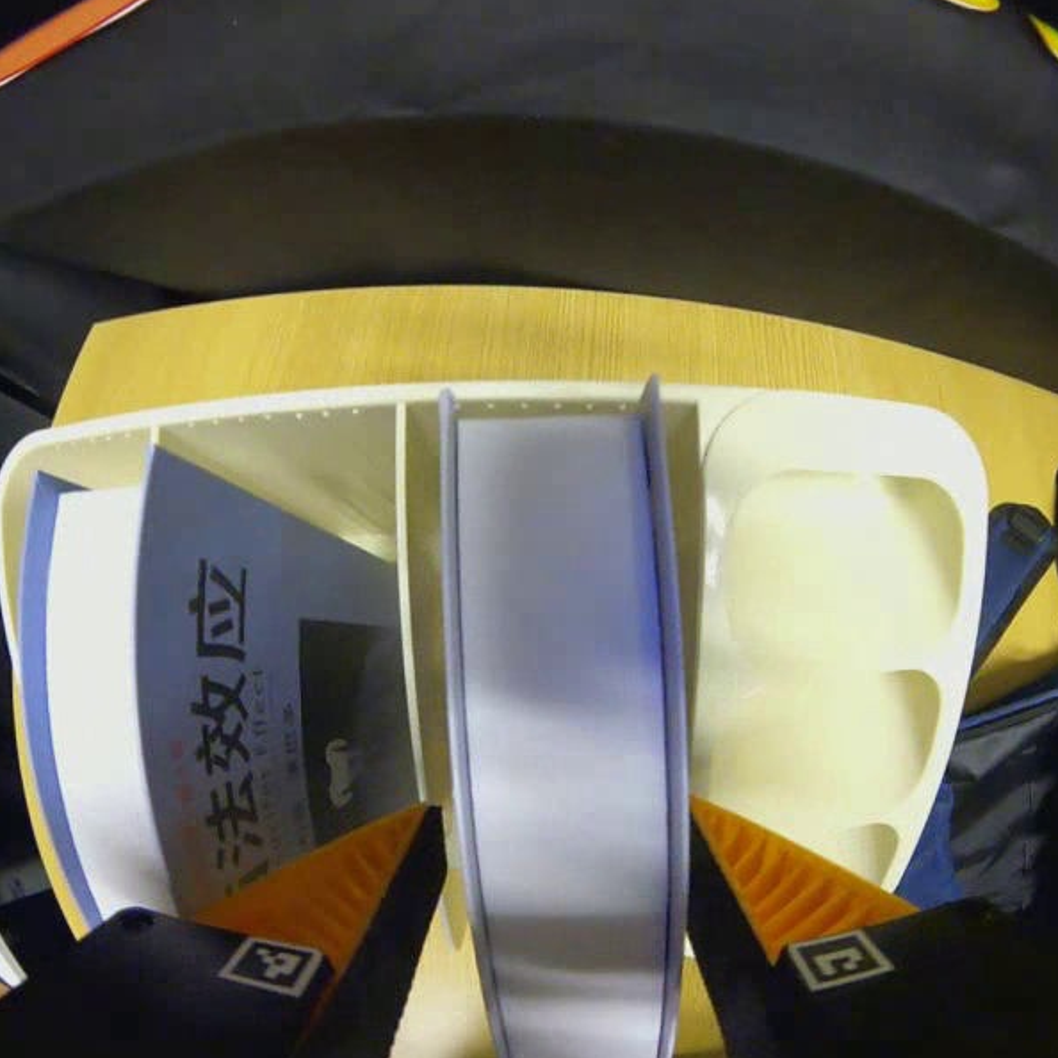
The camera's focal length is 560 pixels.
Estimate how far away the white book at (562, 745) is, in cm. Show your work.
True span ≈ 4.4 cm
Opposite edges: (450, 751), (687, 740)
Apparent span = √((687 − 450)² + (751 − 740)²) = 237 px
Depth = focal length × true span ÷ apparent span = 560 × 4.4 ÷ 237 = 10.4 cm
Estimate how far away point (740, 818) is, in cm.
12.2
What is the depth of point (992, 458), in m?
0.33
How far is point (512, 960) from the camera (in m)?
0.09
